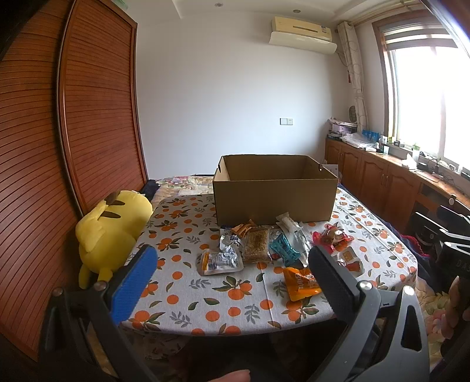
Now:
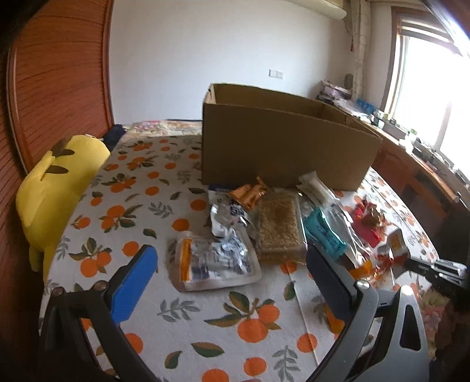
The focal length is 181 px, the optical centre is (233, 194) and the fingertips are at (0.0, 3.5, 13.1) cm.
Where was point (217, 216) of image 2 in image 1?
[223, 241]
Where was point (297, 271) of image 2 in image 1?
[266, 268]
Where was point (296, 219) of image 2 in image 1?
[266, 240]
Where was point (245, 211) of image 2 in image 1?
[239, 238]
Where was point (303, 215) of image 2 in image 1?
[273, 238]
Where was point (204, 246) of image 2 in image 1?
[215, 255]
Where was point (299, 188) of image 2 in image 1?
[276, 223]
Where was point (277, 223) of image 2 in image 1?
[255, 243]
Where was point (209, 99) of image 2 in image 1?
[218, 173]
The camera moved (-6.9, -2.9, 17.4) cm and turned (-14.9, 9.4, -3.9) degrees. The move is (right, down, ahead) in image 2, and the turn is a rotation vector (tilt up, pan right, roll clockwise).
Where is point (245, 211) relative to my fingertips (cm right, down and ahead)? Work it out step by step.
In image 1: (239, 238)
Lens distortion: small
Corrected for the turn = (239, 238) rotated by (14.9, -9.4, 3.9) degrees = (208, 189)
Disparity in x = 208 - 245 = -37 px
Pixels from centre = 208 - 233 = -25 px
Depth = (focal length * move right - pixels from centre * move ahead) / disparity = (181 * (-6.9) - (-25) * 17.4) / (-37) = (-1248.9 - (-435)) / (-37) = -813.9 / (-37) = 22.0 cm
Right of the camera = (x - centre x) * depth / focal length = (245 - 233) * 22.0 / 181 = 1.5 cm
Down from the camera = (y - centre y) * depth / focal length = (211 - 194) * 22.0 / 181 = 2.1 cm
From the fingertips = (right, down, depth) - fingertips = (1.5, 2.1, 22.0) - (0.0, 3.5, 13.1) = (1.5, -1.4, 8.9) cm
Between the fingers? no
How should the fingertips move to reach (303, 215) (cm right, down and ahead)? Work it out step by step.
In image 1: (273, 238)
Lens distortion: small
Corrected for the turn = (273, 238) rotated by (14.9, -9.4, 3.9) degrees = (240, 191)
Disparity in x = 240 - 303 = -63 px
Pixels from centre = 240 - 233 = 7 px
Depth = (focal length * move right - pixels from centre * move ahead) / disparity = (181 * (-6.9) - 7 * 17.4) / (-63) = (-1248.9 - 121.8) / (-63) = -1370.7 / (-63) = 21.8 cm
Right of the camera: about 8.8 cm
Down from the camera: about 2.7 cm
From the fingertips = (right, down, depth) - fingertips = (8.8, 2.7, 21.8) - (0.0, 3.5, 13.1) = (8.8, -0.8, 8.7) cm
Between the fingers? no
